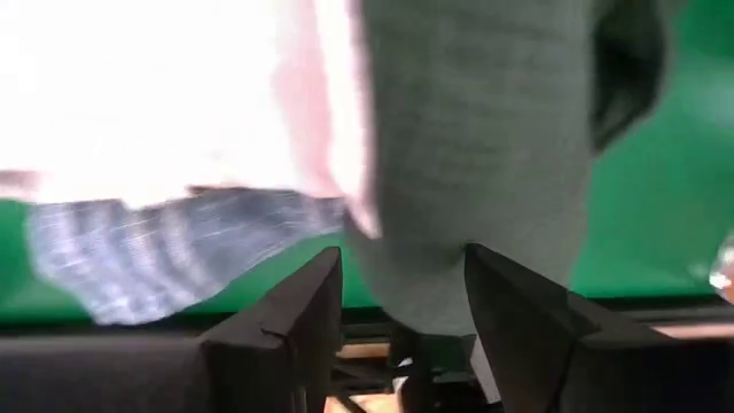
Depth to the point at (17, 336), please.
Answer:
around 23.5 centimetres
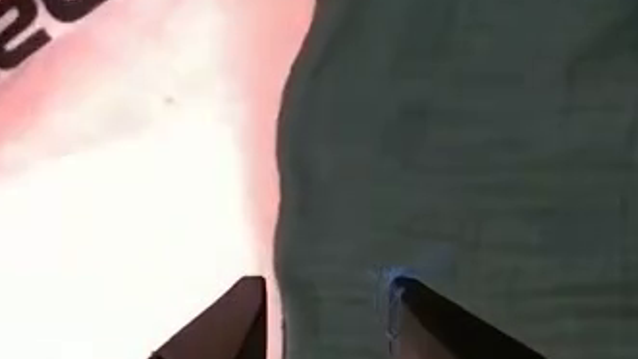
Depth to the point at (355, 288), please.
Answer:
around 18.7 centimetres
